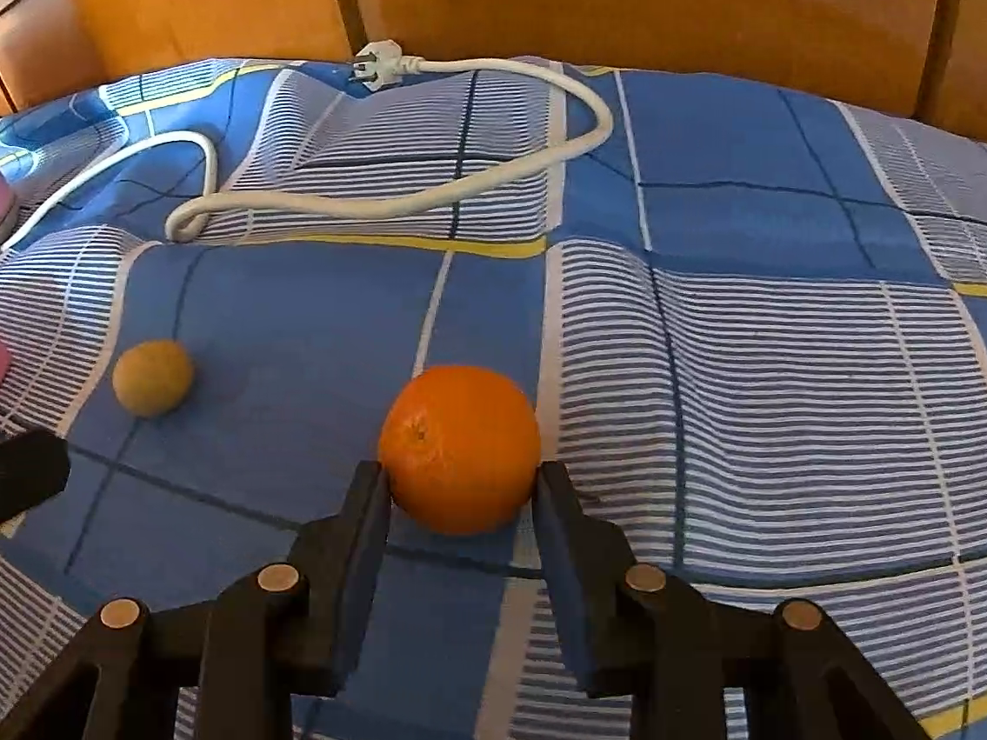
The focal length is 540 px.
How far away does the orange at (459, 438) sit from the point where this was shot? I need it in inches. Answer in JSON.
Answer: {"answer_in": 4.4}
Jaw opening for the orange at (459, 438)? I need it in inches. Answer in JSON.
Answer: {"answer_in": 1.4}
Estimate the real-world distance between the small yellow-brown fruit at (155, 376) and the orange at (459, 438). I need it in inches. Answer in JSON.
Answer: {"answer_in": 4.3}
